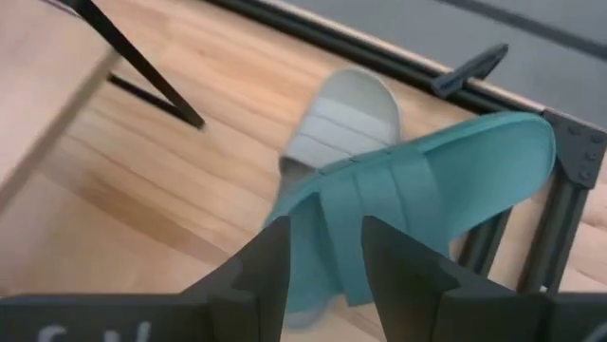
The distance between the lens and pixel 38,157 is 19 centimeters.
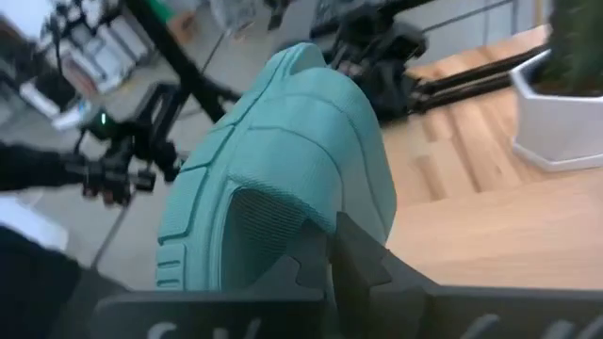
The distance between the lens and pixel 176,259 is 9 centimeters.
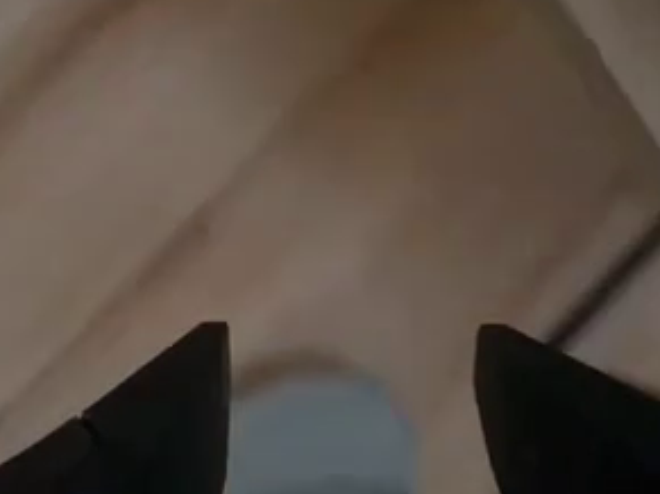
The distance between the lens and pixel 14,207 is 27 centimeters.
